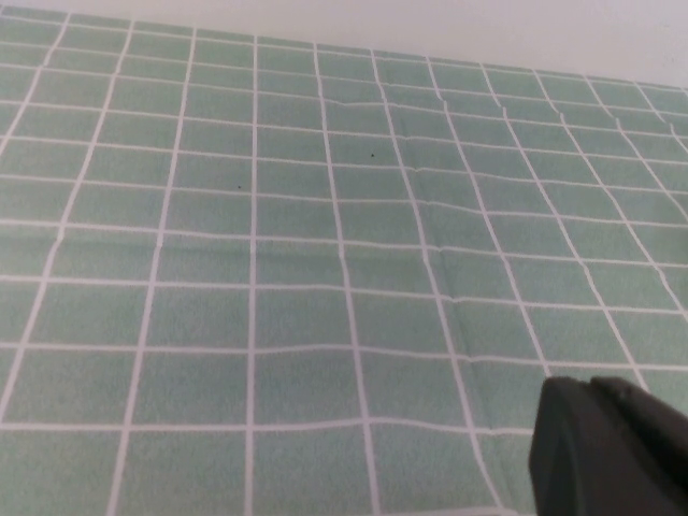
**Question:** What's the depth of the surface at 629,201 in this frame?
**Answer:** It's about 0.431 meters away.

**Question:** What's the depth of the surface at 131,55 in this frame?
**Answer:** The surface at 131,55 sits about 0.493 meters away.

**Question:** Could you estimate how far the surface at 507,201 is from the camera?
**Answer:** 0.418 meters from the camera.

**Question:** Find the difference in distance from the camera, the surface at 503,162 versus the surface at 472,404.
**Answer:** Approximately 0.161 meters.

